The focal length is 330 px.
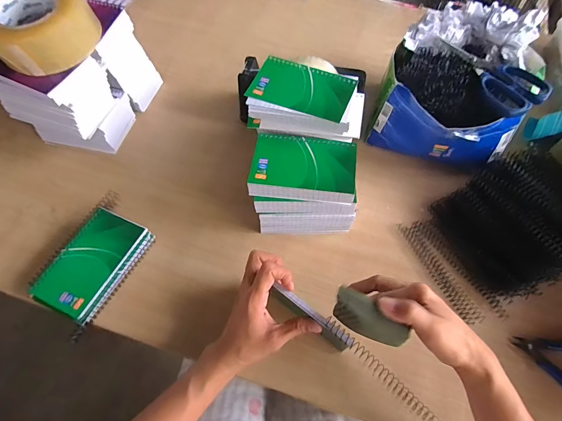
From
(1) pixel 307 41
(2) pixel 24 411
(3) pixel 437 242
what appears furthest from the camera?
(2) pixel 24 411

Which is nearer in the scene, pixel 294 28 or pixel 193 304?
pixel 193 304

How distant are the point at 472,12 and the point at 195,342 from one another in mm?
621

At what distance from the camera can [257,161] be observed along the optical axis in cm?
41.4

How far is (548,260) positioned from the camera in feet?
1.294

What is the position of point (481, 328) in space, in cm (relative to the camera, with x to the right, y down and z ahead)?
(26.2, 15.3, 40.5)

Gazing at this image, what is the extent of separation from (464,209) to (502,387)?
0.249m

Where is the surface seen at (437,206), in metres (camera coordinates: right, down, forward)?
(0.241, -0.006, 0.480)

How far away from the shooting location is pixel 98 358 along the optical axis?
4.377 feet

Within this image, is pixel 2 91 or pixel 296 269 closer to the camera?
pixel 296 269

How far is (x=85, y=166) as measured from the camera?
562 mm

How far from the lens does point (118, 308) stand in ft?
1.483

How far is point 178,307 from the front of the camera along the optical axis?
44.7 centimetres

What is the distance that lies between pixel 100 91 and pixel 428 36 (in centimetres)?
50.8

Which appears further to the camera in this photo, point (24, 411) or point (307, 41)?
point (24, 411)

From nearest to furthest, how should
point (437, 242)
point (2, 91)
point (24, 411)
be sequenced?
point (437, 242)
point (2, 91)
point (24, 411)

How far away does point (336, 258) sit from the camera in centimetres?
46.7

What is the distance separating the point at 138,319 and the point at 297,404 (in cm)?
29.8

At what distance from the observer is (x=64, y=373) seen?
4.305ft

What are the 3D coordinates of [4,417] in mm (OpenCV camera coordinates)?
(-980, 742, 1271)

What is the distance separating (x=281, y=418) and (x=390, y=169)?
45.4 centimetres

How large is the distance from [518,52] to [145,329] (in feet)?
2.111

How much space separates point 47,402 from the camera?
4.213ft
